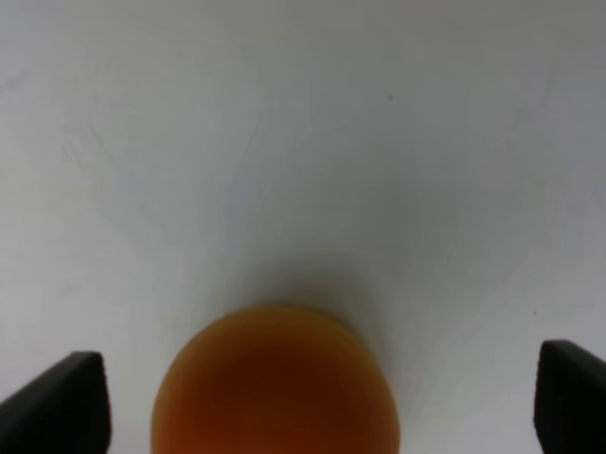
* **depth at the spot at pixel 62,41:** 0.159 m
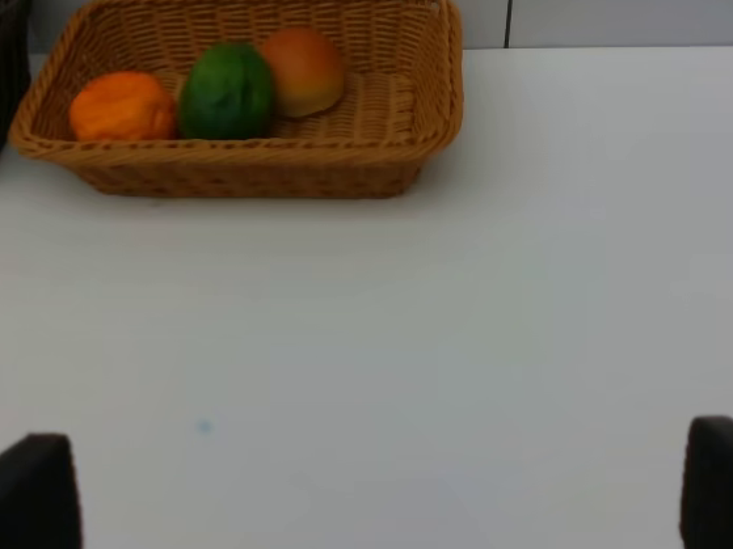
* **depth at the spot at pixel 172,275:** 0.505 m
